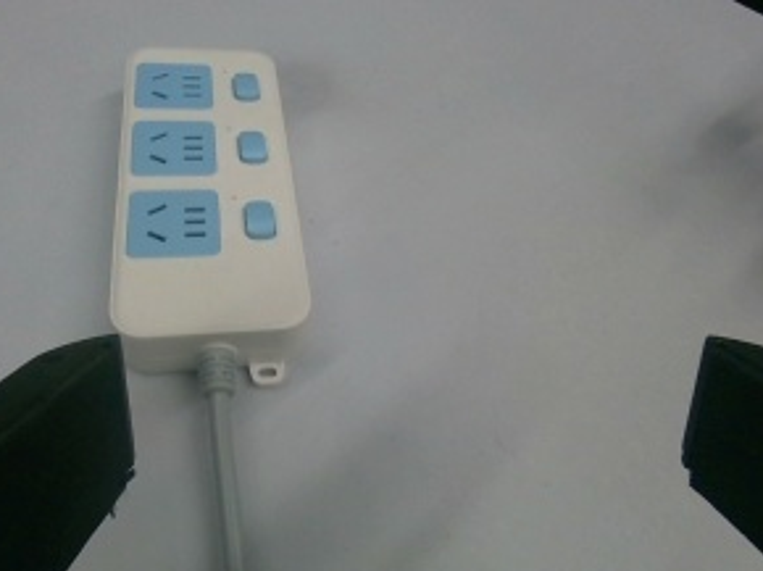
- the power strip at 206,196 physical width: 6.9cm
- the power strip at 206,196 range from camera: 22.8cm
